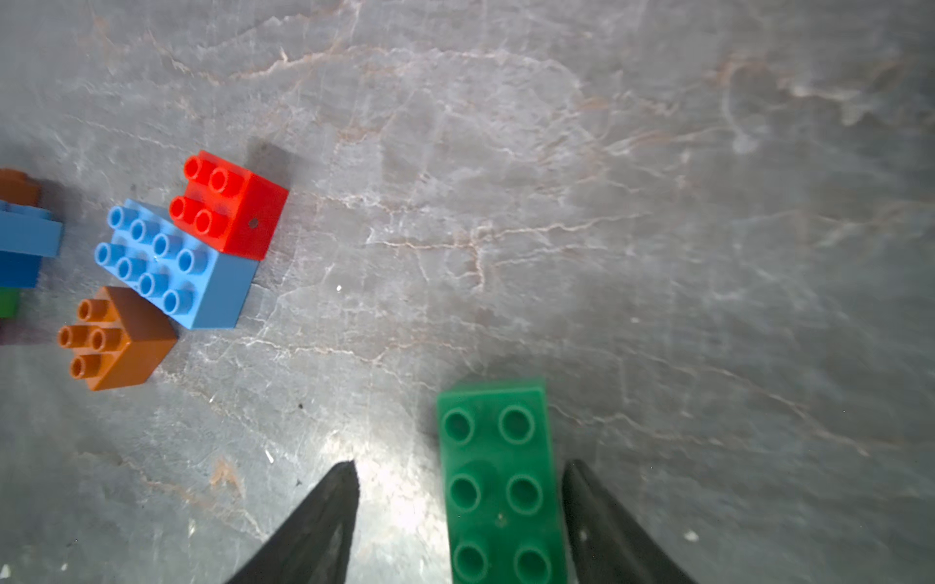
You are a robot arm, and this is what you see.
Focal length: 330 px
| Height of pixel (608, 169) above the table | 0 centimeters |
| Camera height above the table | 11 centimeters |
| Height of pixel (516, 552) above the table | 3 centimeters |
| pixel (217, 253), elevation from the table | 2 centimeters |
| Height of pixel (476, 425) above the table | 3 centimeters |
